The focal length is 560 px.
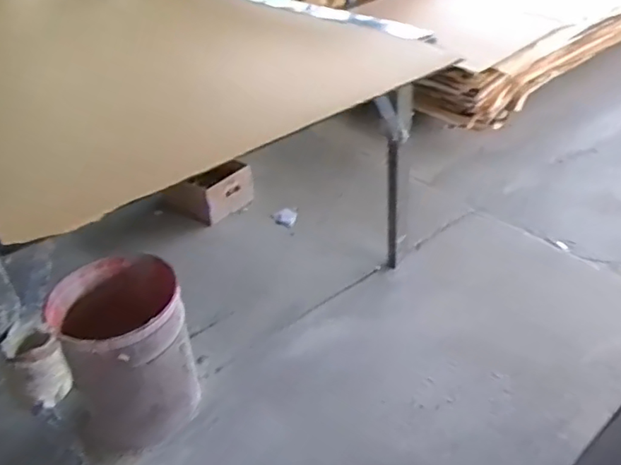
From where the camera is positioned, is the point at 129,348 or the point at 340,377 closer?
the point at 129,348

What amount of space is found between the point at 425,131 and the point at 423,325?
4.308ft

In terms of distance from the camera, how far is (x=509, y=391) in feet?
4.951

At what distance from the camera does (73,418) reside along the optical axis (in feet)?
3.849

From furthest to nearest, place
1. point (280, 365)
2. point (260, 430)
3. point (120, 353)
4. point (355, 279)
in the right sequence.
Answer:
point (355, 279) > point (280, 365) > point (260, 430) > point (120, 353)

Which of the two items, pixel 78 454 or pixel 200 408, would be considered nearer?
pixel 78 454

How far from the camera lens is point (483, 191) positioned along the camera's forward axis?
2.222 m

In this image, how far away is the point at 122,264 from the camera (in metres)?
1.407

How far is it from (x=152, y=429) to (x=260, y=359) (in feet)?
1.216

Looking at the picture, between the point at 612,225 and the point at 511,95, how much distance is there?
943 mm

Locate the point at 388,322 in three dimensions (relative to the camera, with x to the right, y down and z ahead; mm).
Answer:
(230, 267, 1672)

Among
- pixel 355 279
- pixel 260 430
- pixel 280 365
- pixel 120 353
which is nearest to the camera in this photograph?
pixel 120 353

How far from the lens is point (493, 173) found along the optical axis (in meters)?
2.233

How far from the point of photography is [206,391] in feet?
5.158

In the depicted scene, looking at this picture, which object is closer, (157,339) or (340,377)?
(157,339)

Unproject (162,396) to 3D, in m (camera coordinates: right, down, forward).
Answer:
(-0.360, 0.397, 1.334)

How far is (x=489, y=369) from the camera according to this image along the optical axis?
1.564 meters

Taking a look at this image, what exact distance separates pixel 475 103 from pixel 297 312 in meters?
1.506

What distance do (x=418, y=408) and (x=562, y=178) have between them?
121.5 centimetres

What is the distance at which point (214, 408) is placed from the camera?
1466 millimetres

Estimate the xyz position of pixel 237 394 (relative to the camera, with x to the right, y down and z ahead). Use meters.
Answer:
(-0.200, 0.442, 1.509)

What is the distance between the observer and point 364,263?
6.620 ft

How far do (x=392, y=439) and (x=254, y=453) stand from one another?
0.344 meters
